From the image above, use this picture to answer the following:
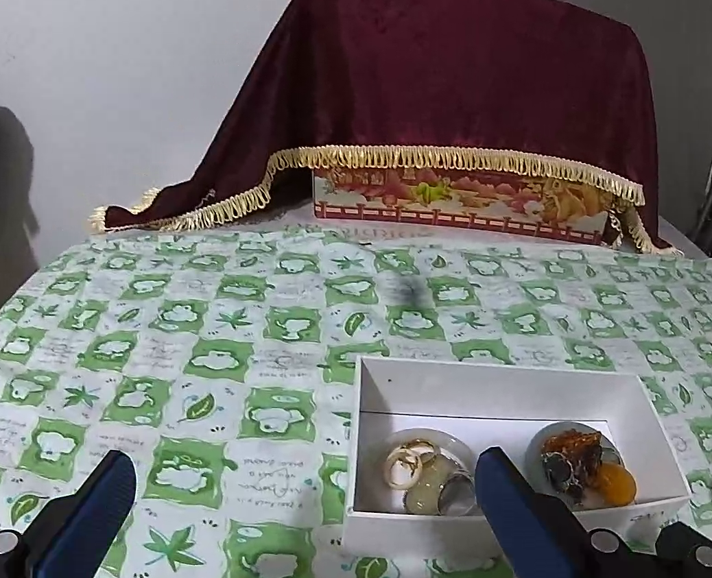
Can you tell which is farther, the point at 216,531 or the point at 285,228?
the point at 285,228

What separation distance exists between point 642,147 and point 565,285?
0.775ft

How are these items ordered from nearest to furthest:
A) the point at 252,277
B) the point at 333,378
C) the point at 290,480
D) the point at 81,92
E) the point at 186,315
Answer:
the point at 290,480 → the point at 333,378 → the point at 186,315 → the point at 252,277 → the point at 81,92

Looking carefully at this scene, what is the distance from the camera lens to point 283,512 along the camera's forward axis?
0.185 meters

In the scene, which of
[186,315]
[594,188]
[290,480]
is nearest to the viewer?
[290,480]

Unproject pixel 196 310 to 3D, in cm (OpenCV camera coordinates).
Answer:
(-13.1, 1.6, 33.0)

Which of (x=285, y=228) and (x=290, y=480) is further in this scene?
(x=285, y=228)

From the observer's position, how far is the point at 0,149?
2.124 ft

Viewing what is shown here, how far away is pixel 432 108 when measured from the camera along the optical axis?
443 millimetres

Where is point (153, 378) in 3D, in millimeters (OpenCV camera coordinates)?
(-136, 59, 257)

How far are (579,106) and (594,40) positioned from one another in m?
0.092

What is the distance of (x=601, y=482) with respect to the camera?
0.187 metres

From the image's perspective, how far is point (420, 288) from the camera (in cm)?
37.7

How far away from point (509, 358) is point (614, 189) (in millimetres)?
333

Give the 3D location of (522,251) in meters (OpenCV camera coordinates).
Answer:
(0.193, -0.046, 0.464)

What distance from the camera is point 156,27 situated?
22.92 inches

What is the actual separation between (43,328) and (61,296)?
0.051 m

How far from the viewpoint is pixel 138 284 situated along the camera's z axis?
359mm

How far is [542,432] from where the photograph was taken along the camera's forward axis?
0.759 feet

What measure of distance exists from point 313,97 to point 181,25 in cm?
37.1

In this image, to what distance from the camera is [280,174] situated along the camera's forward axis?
526 millimetres

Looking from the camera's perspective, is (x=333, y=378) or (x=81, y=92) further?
(x=81, y=92)

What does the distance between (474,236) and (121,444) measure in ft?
1.426
